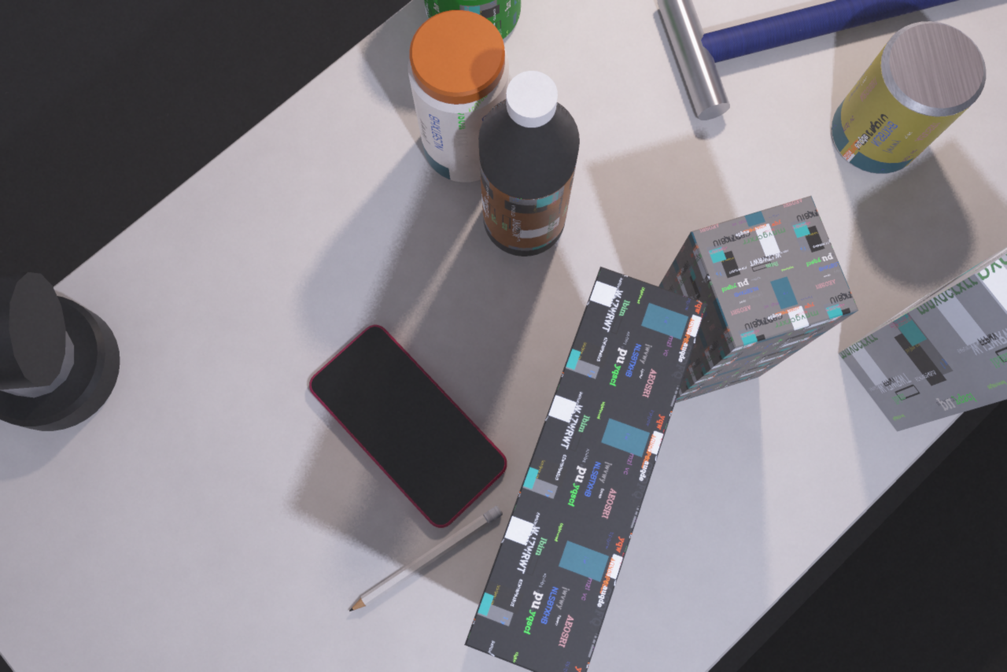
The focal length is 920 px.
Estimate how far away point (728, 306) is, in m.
0.509
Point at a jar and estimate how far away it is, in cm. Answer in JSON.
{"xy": [456, 88], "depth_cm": 60.3}
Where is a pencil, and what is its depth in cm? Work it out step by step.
Position in the image: (428, 558)
Edge pixels: (349, 611), (499, 510)
Size in the image = √((499 - 349)² + (611 - 510)²) = 181 px
Real size ≈ 13.0 cm
Distance from the camera = focal length × real size / size in the image = 920 × 13.0 / 181 = 66.1 cm
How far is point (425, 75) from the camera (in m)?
0.605
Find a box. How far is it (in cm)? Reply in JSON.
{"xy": [758, 293], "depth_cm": 51.1}
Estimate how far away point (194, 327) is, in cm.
71.7
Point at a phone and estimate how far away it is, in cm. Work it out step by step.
Position in the image: (408, 426)
Edge pixels: (339, 351), (476, 498)
Size in the image = √((476 - 339)² + (498 - 351)²) = 201 px
Real size ≈ 15.3 cm
Distance from the camera = focal length × real size / size in the image = 920 × 15.3 / 201 = 70.0 cm
